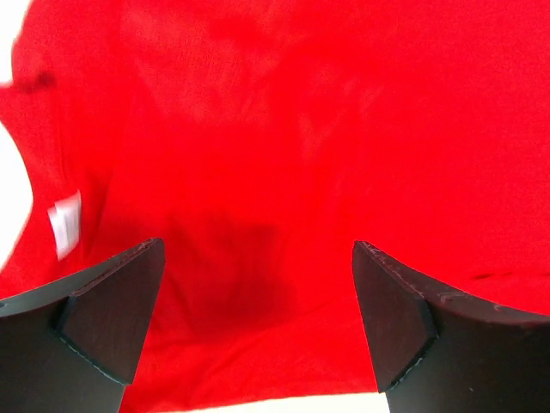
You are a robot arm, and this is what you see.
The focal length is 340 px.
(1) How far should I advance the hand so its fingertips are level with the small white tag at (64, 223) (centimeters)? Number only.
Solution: 3.5
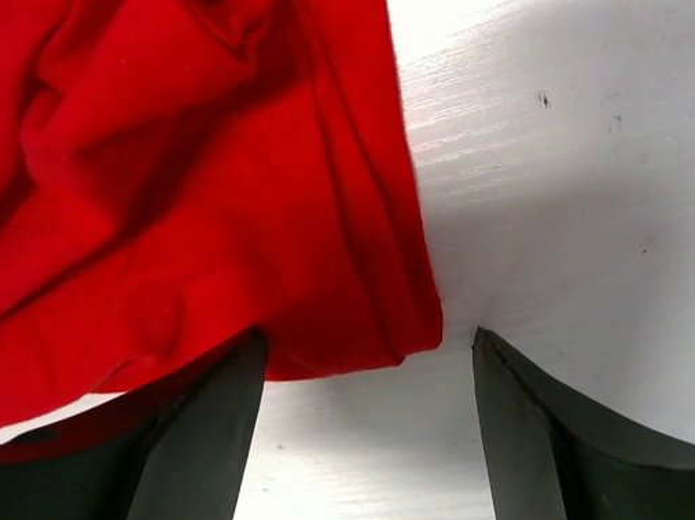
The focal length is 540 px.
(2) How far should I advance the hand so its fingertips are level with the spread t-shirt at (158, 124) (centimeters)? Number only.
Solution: 2.4
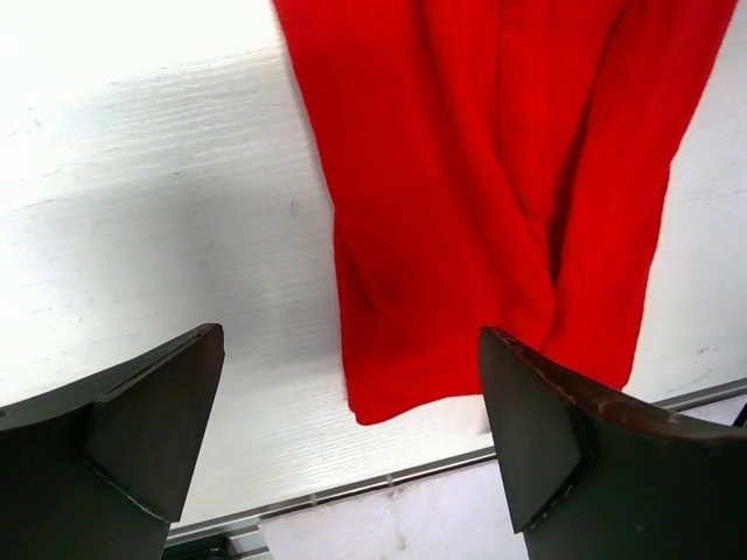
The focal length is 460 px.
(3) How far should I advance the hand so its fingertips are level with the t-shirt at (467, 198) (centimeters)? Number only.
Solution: 8.0
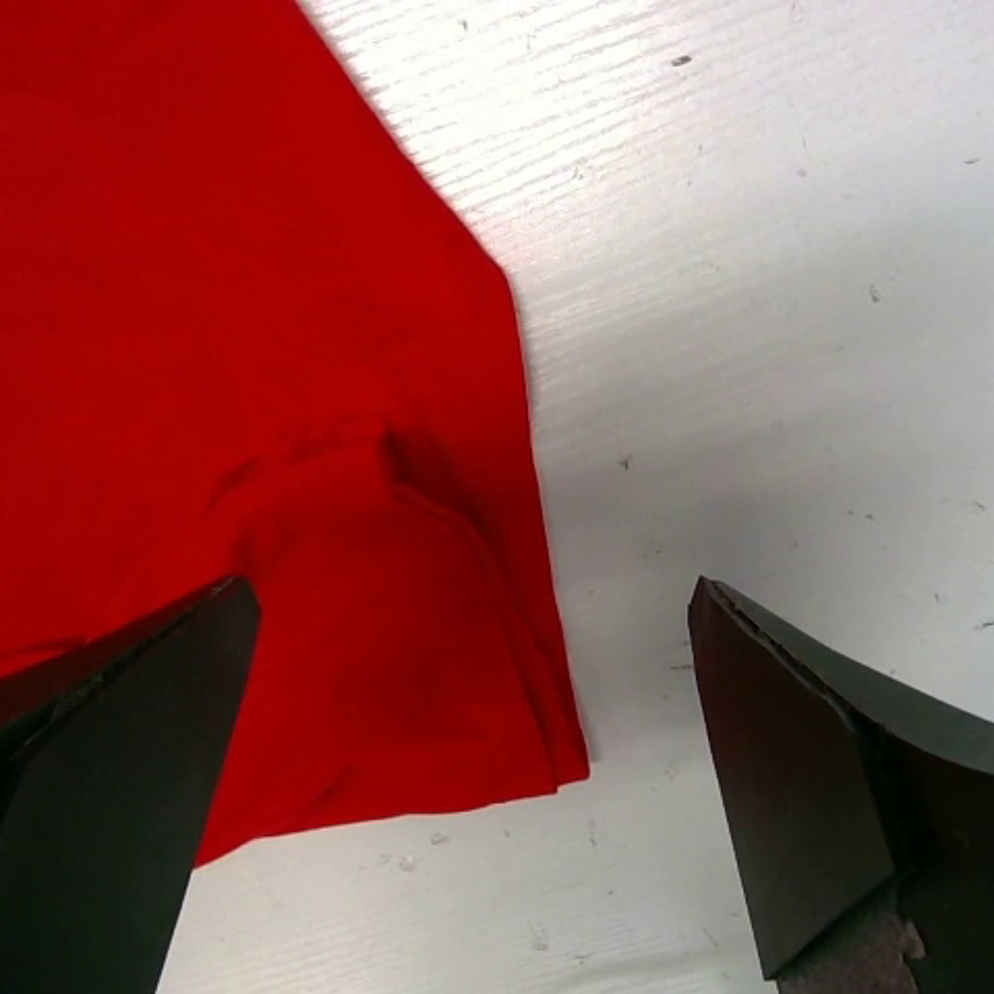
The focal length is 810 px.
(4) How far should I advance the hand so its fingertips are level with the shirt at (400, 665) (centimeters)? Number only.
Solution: 3.5
